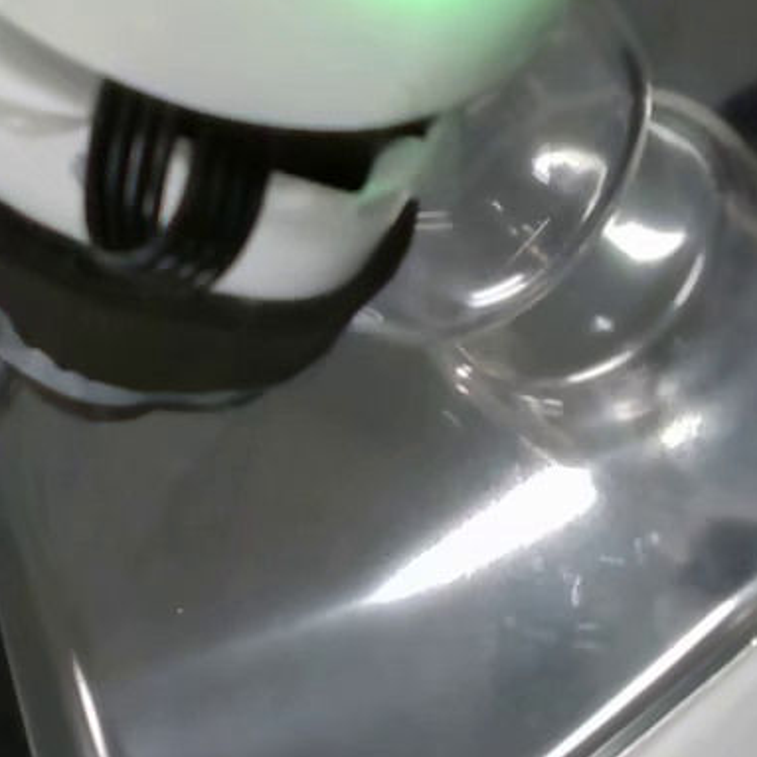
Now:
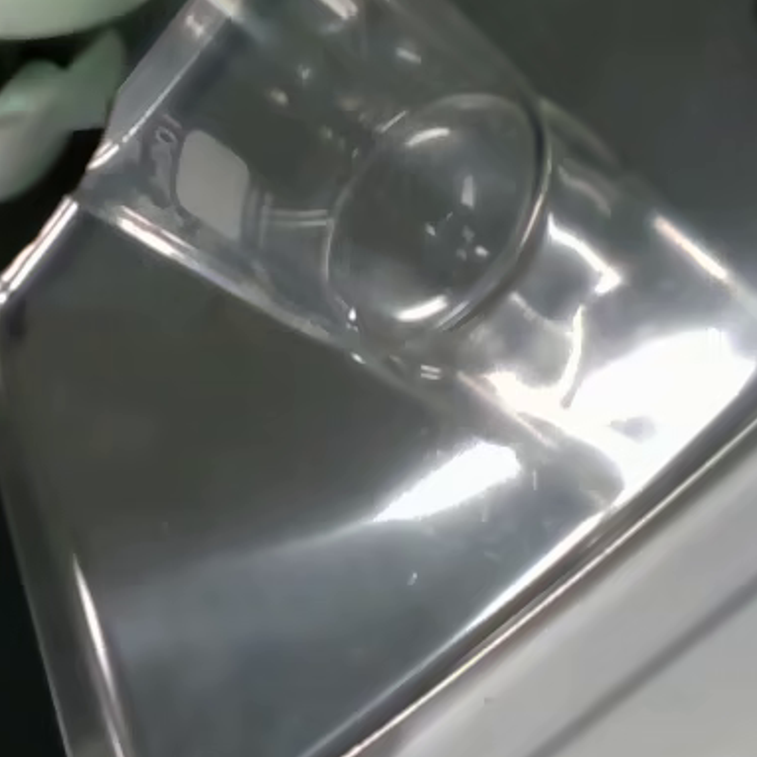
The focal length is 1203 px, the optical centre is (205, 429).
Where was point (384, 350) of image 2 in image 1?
moved
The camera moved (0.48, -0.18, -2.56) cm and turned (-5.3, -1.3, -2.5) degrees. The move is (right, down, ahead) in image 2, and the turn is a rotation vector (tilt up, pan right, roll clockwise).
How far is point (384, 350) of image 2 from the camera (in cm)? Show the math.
Same point in image 1: it moved, so can't triangulate
Depth ~ 19.5 cm
